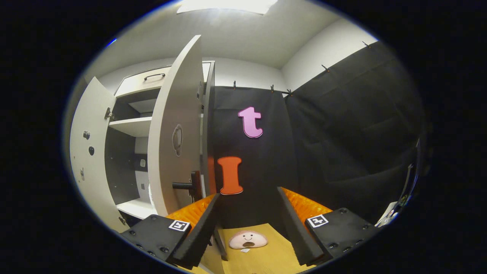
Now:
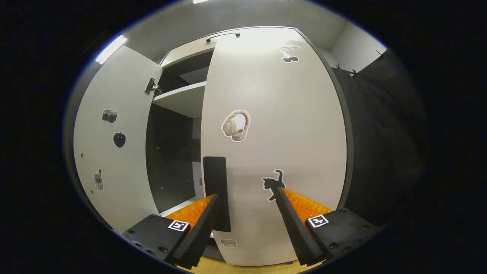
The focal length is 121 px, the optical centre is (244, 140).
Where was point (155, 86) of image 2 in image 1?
[110, 113]
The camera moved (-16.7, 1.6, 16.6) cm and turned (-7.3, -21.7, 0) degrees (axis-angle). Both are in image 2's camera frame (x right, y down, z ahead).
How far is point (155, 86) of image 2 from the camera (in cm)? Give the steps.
In image 1: (110, 113)
Lens distortion: too large to triangulate
Estimated depth ≈ 26.2 cm
